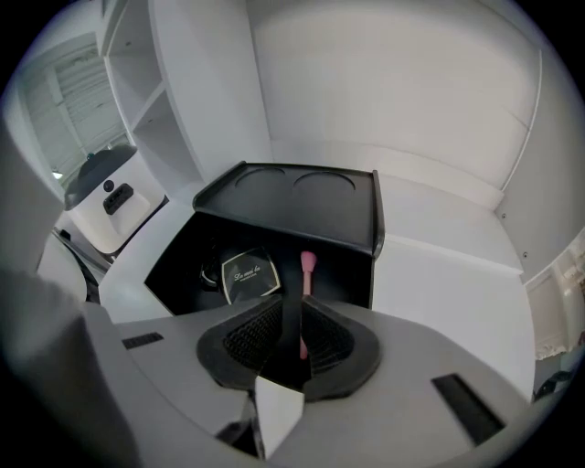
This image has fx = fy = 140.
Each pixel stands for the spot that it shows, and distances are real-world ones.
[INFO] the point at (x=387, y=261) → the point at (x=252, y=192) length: 20.7 cm
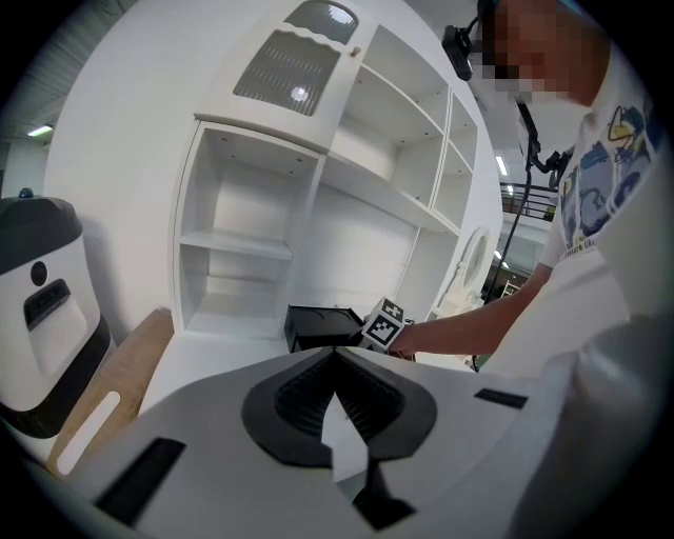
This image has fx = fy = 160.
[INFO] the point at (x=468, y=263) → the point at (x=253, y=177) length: 163.7 cm
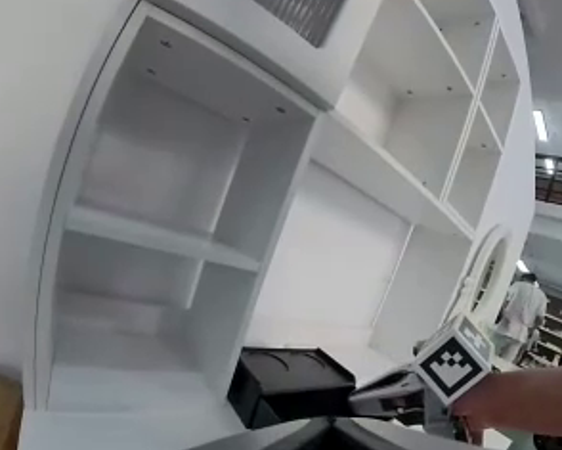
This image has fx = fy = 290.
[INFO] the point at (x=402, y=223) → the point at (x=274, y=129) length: 64.0 cm
